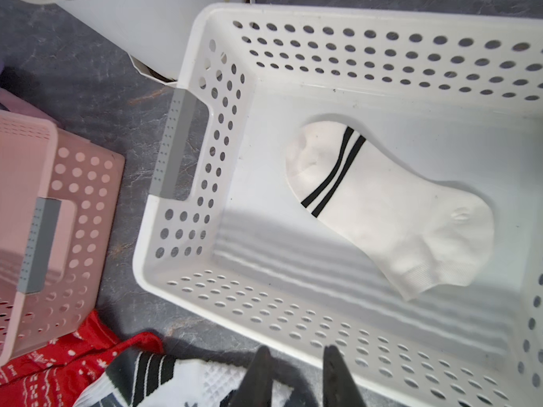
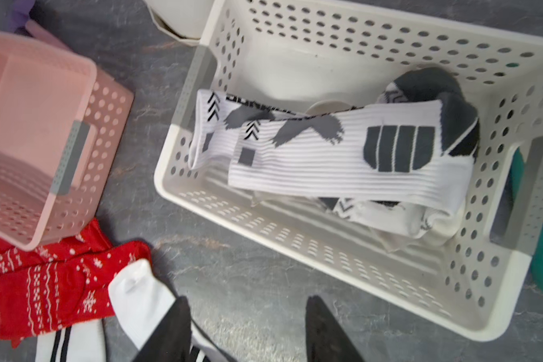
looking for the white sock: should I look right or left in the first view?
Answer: Right.
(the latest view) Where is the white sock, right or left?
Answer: Left.
